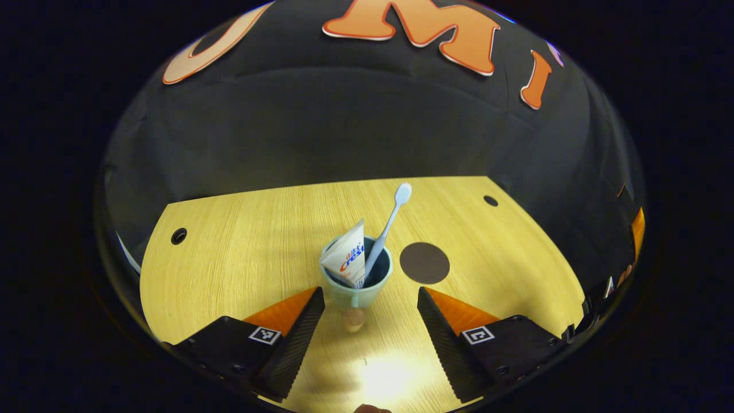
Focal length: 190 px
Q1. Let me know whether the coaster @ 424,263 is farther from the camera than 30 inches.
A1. No.

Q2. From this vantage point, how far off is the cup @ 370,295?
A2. 7.4 inches.

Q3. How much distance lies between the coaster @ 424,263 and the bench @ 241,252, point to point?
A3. 13.9 inches.

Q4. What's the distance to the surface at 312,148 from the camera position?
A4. 14.4 inches.

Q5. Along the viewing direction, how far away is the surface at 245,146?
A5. 12.2 inches.

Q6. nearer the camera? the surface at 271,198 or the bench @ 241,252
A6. The bench @ 241,252.

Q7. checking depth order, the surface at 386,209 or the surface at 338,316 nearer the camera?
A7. The surface at 338,316.

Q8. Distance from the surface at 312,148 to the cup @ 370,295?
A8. 13.4 inches.

